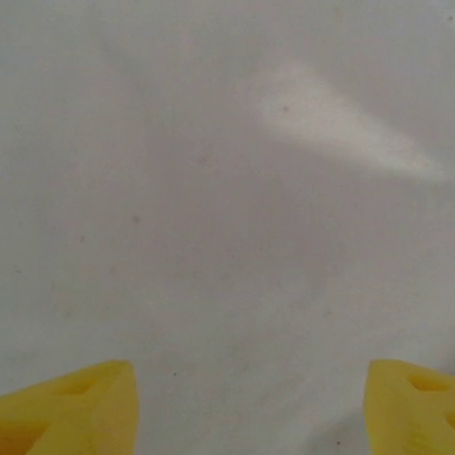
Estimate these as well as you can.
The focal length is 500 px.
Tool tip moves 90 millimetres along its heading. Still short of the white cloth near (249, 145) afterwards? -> nope
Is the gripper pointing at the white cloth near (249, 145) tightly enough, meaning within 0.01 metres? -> nope
